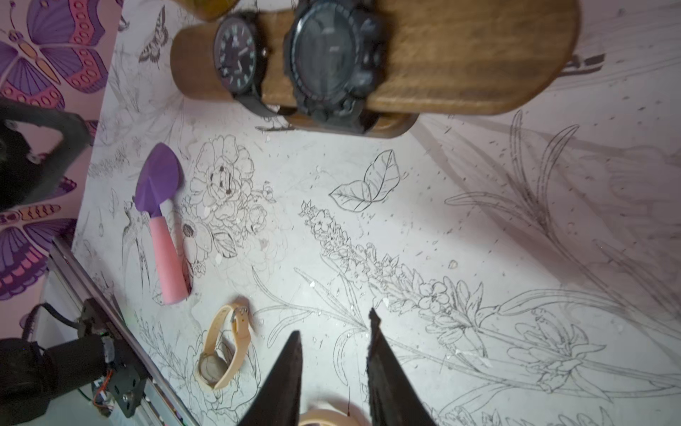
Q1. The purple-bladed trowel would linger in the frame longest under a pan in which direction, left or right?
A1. Left

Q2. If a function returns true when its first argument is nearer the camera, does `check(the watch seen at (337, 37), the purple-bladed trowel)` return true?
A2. Yes

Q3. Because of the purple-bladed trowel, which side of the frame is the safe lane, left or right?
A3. Right

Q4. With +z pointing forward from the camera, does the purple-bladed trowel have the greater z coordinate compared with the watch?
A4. Yes

